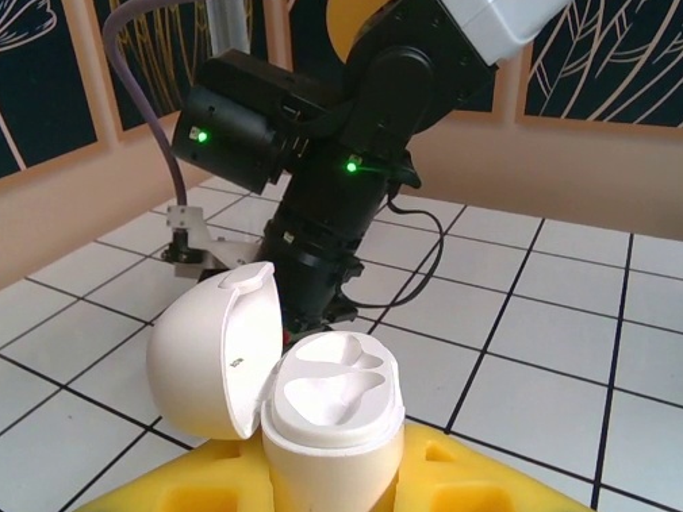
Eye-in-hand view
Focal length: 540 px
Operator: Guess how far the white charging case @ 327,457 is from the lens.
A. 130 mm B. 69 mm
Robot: B. 69 mm
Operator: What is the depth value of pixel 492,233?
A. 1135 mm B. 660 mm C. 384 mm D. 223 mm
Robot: B. 660 mm
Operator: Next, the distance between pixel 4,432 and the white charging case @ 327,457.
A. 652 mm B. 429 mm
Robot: B. 429 mm
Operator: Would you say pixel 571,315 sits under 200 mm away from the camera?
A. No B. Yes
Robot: A. No
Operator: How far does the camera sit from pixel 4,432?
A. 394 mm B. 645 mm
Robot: A. 394 mm
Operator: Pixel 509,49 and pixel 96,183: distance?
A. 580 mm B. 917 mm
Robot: A. 580 mm
